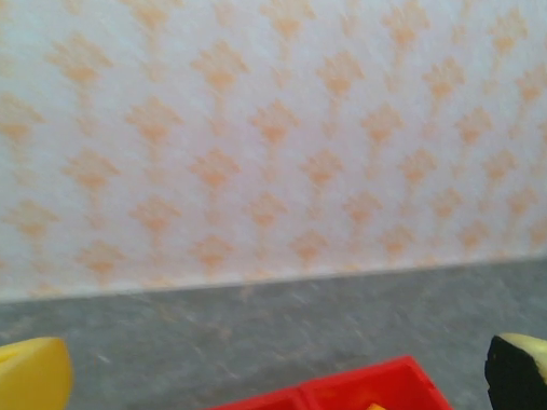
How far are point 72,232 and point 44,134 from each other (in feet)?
0.419

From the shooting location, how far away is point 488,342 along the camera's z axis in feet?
1.781

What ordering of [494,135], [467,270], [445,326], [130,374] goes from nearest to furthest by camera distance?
[130,374], [445,326], [494,135], [467,270]

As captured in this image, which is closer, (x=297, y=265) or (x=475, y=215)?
(x=297, y=265)

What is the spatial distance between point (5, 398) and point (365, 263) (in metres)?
0.618

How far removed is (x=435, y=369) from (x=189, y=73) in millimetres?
439

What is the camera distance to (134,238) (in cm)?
54.3

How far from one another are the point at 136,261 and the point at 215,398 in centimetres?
21.5

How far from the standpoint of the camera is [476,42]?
523 millimetres

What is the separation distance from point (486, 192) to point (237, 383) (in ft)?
1.540

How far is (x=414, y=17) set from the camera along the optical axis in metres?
0.488

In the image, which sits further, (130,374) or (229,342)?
(229,342)

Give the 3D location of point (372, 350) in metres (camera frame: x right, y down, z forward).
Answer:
(0.120, 0.175, 0.512)

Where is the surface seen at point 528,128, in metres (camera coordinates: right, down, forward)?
(0.369, -0.110, 0.613)

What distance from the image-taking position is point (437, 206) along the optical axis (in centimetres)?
64.5

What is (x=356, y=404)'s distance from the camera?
39.6 cm

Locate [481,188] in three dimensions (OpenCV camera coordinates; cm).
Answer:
(31.9, -2.6, 65.0)

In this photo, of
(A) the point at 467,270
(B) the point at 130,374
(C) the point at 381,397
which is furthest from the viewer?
(A) the point at 467,270

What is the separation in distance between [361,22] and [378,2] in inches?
1.04

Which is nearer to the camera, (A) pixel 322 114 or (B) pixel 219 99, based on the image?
(B) pixel 219 99

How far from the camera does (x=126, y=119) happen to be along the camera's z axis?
0.466 m

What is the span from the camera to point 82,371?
442 millimetres

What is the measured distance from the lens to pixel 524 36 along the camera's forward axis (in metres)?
0.535
